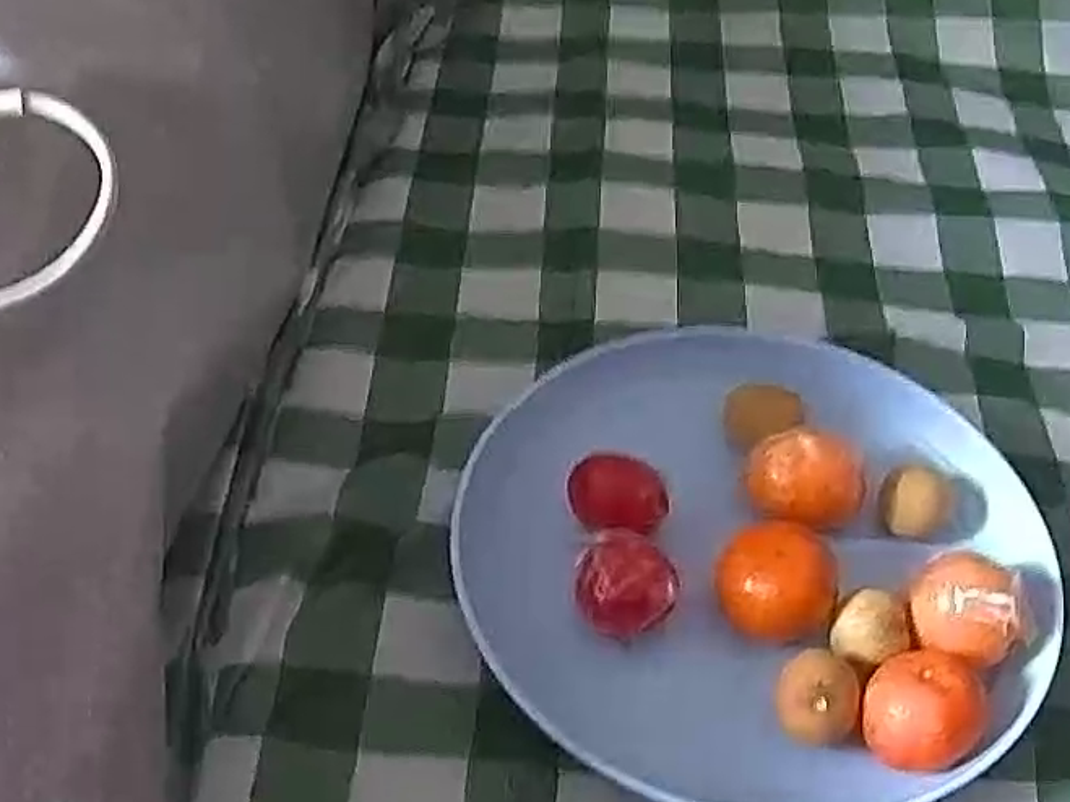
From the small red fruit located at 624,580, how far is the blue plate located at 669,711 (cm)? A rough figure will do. Approx. 4cm
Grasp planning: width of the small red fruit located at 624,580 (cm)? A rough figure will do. Approx. 3cm
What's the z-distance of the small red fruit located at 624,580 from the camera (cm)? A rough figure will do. Approx. 36cm
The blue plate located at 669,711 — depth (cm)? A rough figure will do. Approx. 35cm
